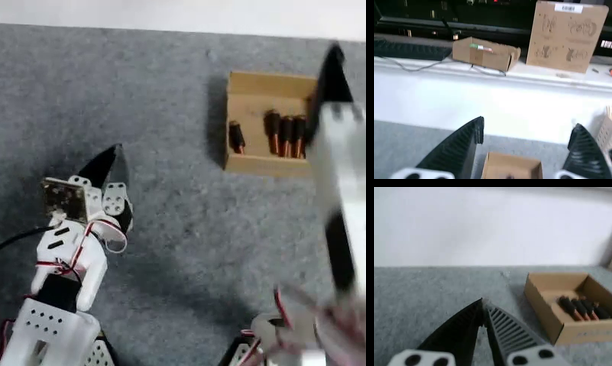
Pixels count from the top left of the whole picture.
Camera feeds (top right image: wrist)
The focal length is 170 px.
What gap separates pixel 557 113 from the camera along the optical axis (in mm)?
574

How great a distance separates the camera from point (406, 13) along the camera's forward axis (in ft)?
2.435

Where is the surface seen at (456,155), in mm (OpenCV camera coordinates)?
(-21, 34, 88)

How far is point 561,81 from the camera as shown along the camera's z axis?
0.492 m

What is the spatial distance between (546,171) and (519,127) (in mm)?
164

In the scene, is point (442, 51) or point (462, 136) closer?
point (462, 136)

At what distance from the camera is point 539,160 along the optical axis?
48.0 centimetres

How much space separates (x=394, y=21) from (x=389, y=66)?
1.195 feet

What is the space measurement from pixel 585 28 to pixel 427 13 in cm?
63.2

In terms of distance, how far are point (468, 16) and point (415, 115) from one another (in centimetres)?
45.3

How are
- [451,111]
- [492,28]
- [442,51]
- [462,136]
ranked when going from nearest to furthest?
1. [462,136]
2. [442,51]
3. [451,111]
4. [492,28]

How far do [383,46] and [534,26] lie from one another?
0.478 meters

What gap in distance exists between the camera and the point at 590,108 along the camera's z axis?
555 mm

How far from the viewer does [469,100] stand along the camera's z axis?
0.579 metres

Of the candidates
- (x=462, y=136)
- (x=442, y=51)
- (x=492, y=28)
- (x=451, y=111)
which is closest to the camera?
(x=462, y=136)

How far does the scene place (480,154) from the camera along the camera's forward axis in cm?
54.2

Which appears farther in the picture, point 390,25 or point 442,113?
point 390,25

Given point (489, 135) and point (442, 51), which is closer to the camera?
point (442, 51)

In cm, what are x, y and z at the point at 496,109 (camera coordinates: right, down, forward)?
(-0.2, 6.9, 58.6)

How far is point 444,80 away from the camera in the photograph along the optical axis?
0.552m

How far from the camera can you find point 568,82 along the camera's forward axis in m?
0.498

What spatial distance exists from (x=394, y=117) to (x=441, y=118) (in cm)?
18.3

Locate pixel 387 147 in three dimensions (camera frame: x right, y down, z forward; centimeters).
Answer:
(-35.1, 18.5, 53.4)
